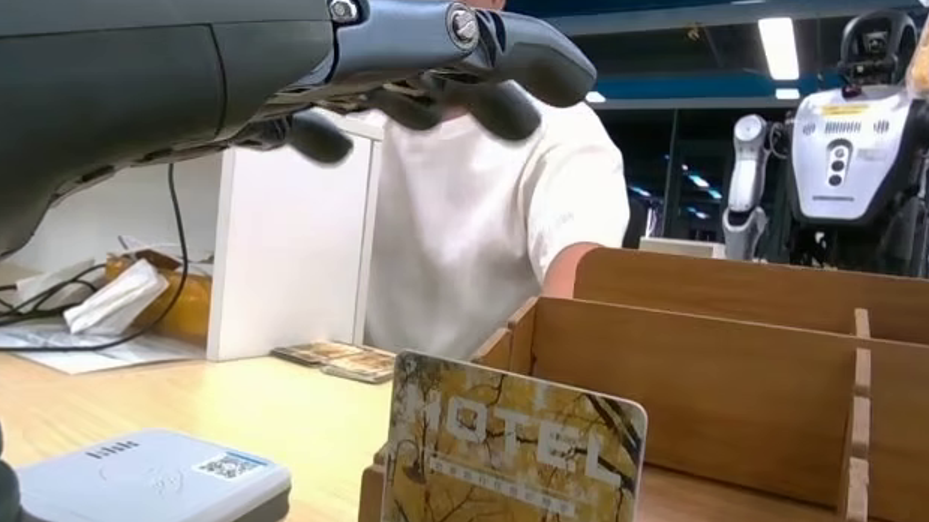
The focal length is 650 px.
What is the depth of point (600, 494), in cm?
11.2
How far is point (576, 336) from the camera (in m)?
0.213
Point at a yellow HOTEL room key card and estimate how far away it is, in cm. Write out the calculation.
Location: (513, 494)
Edge pixels: (383, 478), (635, 511)
Apparent size = √((635 − 383)² + (511 − 478)²) = 254 px
Real size ≈ 5.0 cm
Depth = focal length × real size / apparent size = 650 × 5.0 / 254 = 12.8 cm
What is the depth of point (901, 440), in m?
0.172
